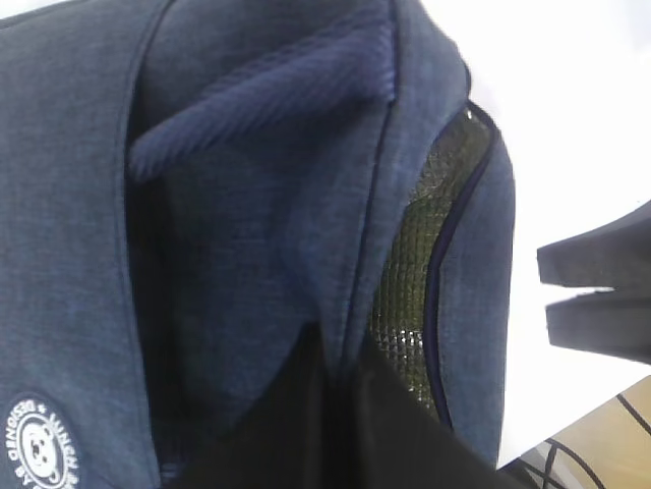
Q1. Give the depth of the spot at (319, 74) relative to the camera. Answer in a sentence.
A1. In camera coordinates, the spot at (319, 74) has a depth of 10.0cm.

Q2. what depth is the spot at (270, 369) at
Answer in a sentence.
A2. In camera coordinates, the spot at (270, 369) has a depth of 12.5cm.

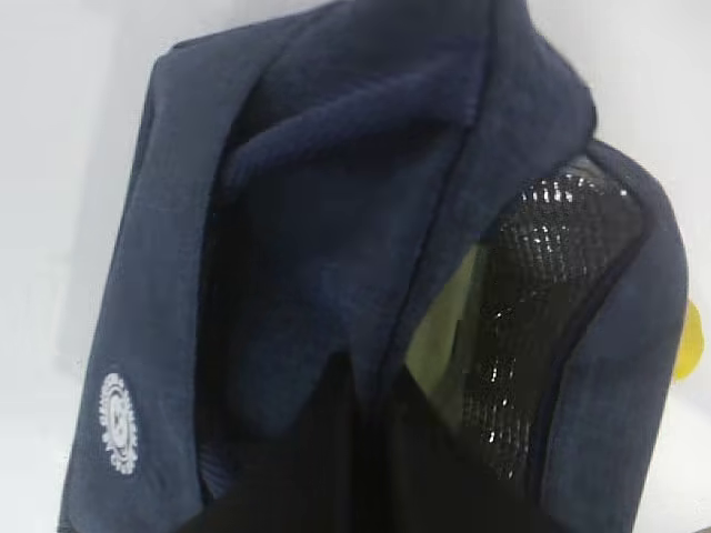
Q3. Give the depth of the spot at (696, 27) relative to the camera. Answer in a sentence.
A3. In camera coordinates, the spot at (696, 27) has a depth of 33.8cm.

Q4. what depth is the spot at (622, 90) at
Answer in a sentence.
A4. In camera coordinates, the spot at (622, 90) has a depth of 33.3cm.

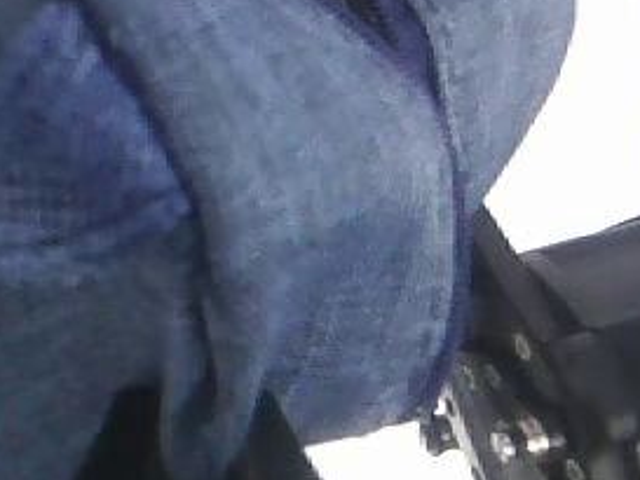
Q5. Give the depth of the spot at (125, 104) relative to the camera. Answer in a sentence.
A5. In camera coordinates, the spot at (125, 104) has a depth of 9.3cm.

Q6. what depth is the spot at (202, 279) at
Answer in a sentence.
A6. In camera coordinates, the spot at (202, 279) has a depth of 9.7cm.

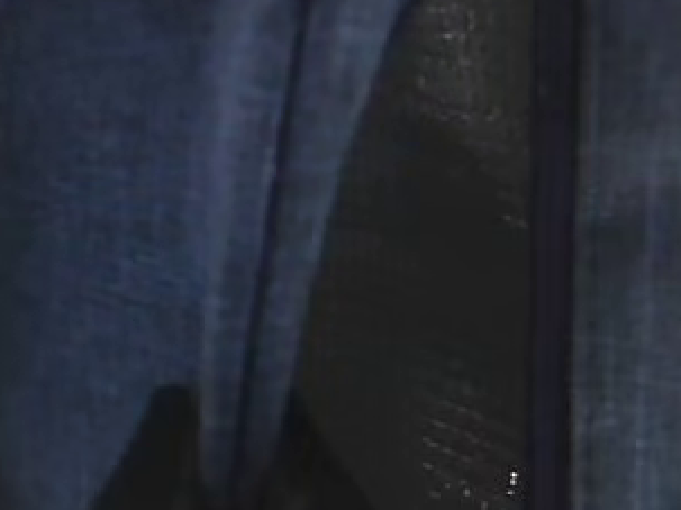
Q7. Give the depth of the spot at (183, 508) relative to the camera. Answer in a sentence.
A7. In camera coordinates, the spot at (183, 508) has a depth of 9.1cm.

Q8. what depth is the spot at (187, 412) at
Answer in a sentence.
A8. In camera coordinates, the spot at (187, 412) has a depth of 10.8cm.

